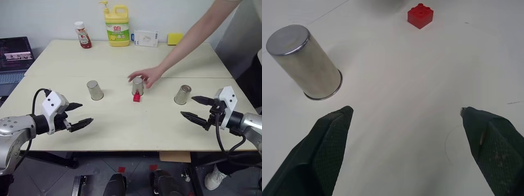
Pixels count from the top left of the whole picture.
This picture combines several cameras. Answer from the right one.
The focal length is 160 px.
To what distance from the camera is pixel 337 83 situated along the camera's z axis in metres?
0.229

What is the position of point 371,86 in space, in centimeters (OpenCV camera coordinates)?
(-3.2, -1.7, 23.2)

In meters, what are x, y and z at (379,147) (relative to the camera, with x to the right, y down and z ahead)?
(-0.015, 0.057, 0.184)

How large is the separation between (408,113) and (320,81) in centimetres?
11.8

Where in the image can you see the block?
(420,16)

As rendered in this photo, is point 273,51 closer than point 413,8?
Yes

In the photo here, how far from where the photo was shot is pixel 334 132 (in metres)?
0.073

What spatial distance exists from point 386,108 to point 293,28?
0.460 feet

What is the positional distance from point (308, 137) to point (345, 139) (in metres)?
0.025

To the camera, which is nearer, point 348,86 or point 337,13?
point 348,86

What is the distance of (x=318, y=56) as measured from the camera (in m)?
0.185

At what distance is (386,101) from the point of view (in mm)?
217

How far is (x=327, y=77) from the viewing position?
20.8 cm

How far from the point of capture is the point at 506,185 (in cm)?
6.2

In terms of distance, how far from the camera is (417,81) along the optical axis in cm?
22.6

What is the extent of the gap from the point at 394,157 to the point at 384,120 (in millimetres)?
47

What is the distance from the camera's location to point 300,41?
0.166 metres

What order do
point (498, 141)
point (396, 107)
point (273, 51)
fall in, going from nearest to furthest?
point (498, 141), point (273, 51), point (396, 107)
